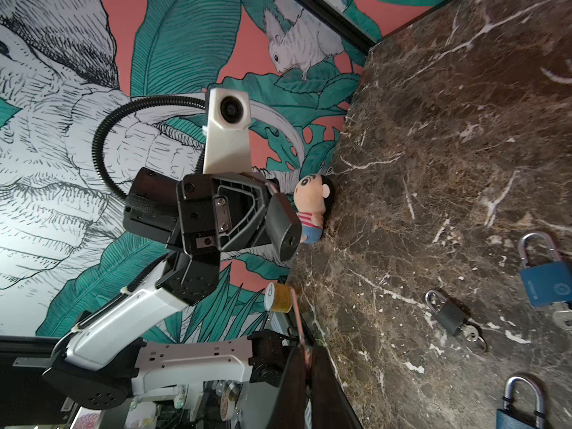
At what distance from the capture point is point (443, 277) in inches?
12.45

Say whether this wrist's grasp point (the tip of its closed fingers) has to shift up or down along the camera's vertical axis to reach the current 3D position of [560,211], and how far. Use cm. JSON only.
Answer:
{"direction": "up", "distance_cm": 5.7}

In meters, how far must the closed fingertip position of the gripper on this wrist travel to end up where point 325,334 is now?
0.476

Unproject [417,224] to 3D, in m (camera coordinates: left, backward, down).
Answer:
(-0.219, -0.379, 0.017)

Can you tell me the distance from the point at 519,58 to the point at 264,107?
1.770ft

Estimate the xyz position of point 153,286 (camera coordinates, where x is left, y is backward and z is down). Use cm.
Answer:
(17.3, -33.2, 9.1)

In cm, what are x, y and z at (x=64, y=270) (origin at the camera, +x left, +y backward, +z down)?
(54.4, -64.1, 13.0)

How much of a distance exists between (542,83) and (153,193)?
1.549ft

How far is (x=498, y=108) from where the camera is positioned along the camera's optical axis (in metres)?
0.309

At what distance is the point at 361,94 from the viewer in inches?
25.70

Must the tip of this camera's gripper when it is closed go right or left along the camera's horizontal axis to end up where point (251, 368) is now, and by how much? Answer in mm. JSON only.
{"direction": "left", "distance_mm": 69}

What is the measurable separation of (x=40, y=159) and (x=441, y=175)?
0.804 meters

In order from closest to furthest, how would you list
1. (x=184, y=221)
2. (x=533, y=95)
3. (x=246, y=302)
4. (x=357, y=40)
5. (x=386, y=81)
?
1. (x=184, y=221)
2. (x=533, y=95)
3. (x=386, y=81)
4. (x=357, y=40)
5. (x=246, y=302)

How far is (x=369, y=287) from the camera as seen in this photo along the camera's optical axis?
1.440 ft

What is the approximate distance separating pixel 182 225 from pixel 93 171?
53.6cm

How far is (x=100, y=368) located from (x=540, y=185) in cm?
62.8

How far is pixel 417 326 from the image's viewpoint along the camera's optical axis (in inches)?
13.08

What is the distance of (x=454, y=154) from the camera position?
351 millimetres

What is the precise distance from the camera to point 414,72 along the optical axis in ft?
1.582

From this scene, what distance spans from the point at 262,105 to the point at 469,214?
22.25 inches

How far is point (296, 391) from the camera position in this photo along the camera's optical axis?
67mm

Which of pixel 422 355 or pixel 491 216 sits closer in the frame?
pixel 491 216

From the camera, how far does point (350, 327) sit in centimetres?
45.5

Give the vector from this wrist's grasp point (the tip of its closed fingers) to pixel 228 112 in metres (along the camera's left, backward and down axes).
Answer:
(0.058, -0.138, -0.141)

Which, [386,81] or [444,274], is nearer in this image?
[444,274]

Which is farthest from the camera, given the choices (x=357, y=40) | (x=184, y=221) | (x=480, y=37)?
(x=357, y=40)

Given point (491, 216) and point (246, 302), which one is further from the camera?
point (246, 302)
